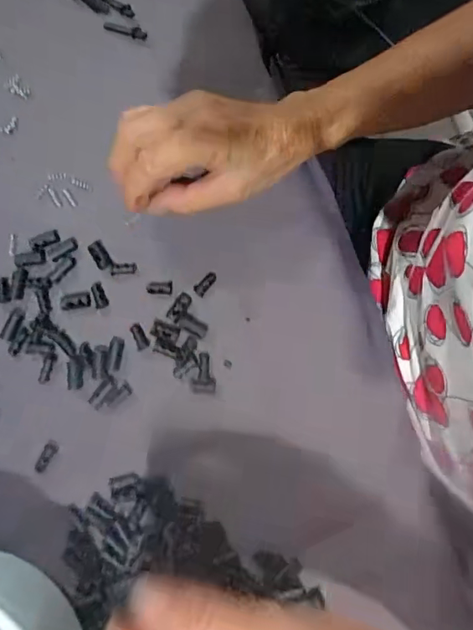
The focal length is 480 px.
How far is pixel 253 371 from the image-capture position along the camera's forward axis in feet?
1.048

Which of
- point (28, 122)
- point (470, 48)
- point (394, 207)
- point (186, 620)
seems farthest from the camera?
point (394, 207)

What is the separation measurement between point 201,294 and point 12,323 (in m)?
0.125

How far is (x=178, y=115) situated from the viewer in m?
0.256

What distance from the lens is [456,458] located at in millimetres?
320

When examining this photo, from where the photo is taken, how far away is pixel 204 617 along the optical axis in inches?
8.06

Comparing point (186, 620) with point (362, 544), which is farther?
point (362, 544)

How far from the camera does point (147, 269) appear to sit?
32.2 centimetres

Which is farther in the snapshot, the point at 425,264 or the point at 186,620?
the point at 425,264

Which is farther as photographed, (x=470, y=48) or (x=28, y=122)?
(x=28, y=122)

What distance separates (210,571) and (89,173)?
0.264 meters

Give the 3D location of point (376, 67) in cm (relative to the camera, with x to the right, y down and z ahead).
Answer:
(9.5, -16.8, 29.6)

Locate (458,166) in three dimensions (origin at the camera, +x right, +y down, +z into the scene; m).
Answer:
(0.176, -0.119, 0.362)

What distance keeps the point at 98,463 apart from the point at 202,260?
142mm

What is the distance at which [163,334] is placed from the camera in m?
0.318

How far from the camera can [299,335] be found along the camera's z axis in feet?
1.049

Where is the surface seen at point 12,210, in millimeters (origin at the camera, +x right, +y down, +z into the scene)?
(-155, -75, 323)

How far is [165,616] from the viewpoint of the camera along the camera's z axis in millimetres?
206

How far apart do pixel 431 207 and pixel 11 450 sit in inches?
13.47

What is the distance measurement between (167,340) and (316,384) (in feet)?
0.325

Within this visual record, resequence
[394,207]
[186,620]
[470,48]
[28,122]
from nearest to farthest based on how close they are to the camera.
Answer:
[186,620] → [470,48] → [28,122] → [394,207]

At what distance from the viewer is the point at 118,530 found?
1.032ft

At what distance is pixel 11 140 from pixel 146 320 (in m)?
0.166
